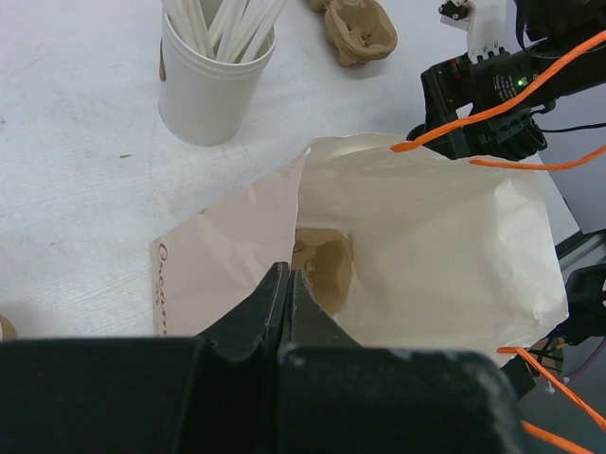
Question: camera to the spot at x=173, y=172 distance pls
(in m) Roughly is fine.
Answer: 0.45 meters

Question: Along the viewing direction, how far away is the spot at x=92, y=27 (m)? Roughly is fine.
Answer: 0.46 meters

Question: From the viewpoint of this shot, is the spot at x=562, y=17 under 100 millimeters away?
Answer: nope

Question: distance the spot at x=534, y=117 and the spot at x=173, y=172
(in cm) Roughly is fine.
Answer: 69 centimeters

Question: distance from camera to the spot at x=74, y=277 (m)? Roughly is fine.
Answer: 0.38 meters

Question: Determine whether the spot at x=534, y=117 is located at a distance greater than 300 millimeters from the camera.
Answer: yep

